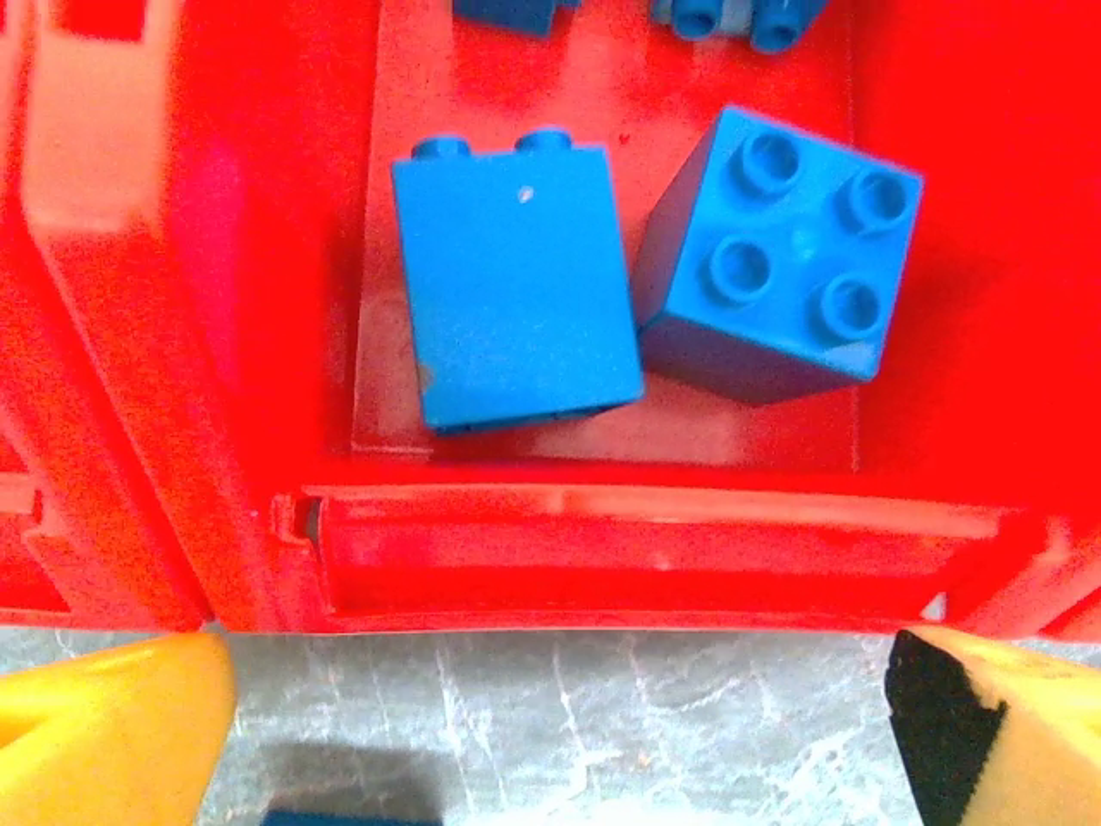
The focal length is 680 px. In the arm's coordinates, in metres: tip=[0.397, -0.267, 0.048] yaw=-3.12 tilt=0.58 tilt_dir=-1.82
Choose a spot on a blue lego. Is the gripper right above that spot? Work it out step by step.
Blue lego: at (778, 233)
Going straight down, the gripper lands at: (523, 620)
Offset right in the image ~ 0.032 m
Offset up in the image ~ 0.059 m
Image right, in the arm's axes = (cos(yaw), sin(yaw)) = (cos(-3.12), sin(-3.12)) = (-1.000, -0.022)
Image up, in the arm's axes = (-sin(yaw), cos(yaw)) = (0.022, -1.000)
Move = offset right * image right + offset up * image up = 0.032 * (-1.000, -0.022) + 0.059 * (0.022, -1.000) = (-0.031, -0.060) m
New position = tip + move = (0.397, -0.267) + (-0.031, -0.060) = (0.366, -0.327) m
Distance to move = sqrt((-0.031)**2 + (-0.060)**2) = 0.068 m
Lined up (within 0.02 m)? 0.068 >= 0.02, so no
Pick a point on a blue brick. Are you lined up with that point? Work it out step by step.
Blue brick: at (778, 33)
Going straight down, the gripper lands at: (523, 620)
Offset right in the image ~ 0.051 m
Offset up in the image ~ 0.113 m
Image right, in the arm's axes = (cos(yaw), sin(yaw)) = (cos(-3.12), sin(-3.12)) = (-1.000, -0.022)
Image up, in the arm's axes = (-sin(yaw), cos(yaw)) = (0.022, -1.000)
Move = offset right * image right + offset up * image up = 0.051 * (-1.000, -0.022) + 0.113 * (0.022, -1.000) = (-0.049, -0.114) m
New position = tip + move = (0.397, -0.267) + (-0.049, -0.114) = (0.348, -0.381) m
Distance to move = sqrt((-0.049)**2 + (-0.114)**2) = 0.124 m
Lined up (within 0.02 m)? 0.124 >= 0.02, so no
